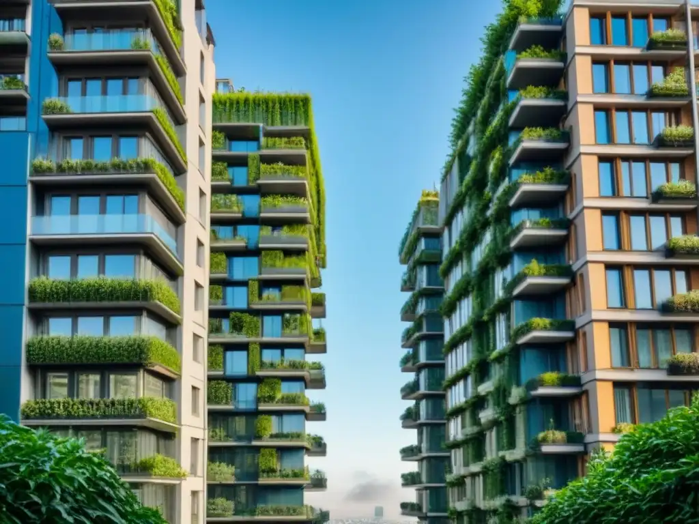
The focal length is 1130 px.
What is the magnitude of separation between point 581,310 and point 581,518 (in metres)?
33.6

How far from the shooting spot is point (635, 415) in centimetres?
5172

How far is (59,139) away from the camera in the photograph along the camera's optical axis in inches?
2069

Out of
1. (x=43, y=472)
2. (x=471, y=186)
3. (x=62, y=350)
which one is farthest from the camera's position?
(x=471, y=186)

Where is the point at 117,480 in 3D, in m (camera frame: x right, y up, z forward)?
(-3.48, -3.28, 16.95)

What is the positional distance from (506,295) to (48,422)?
2420 centimetres

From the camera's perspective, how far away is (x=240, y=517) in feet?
254

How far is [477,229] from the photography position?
228 feet

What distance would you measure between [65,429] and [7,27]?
1943cm

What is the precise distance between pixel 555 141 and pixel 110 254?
73.5 feet

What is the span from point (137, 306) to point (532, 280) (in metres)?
19.1

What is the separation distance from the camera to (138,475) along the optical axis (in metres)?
49.0

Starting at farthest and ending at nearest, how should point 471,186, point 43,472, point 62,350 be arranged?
point 471,186
point 62,350
point 43,472

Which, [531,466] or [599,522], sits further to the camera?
[531,466]

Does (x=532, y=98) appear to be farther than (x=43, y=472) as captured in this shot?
Yes

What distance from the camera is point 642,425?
72.7ft

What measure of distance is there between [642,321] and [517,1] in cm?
1848

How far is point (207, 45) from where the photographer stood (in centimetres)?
7144

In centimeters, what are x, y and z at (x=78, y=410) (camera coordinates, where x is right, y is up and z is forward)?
(-1188, -650, 4947)

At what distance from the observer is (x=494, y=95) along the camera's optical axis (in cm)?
6444

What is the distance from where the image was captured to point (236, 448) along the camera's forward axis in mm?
79625

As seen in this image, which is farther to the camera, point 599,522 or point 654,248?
point 654,248

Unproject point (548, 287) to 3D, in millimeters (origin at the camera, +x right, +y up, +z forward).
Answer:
(9992, -1285, 56719)
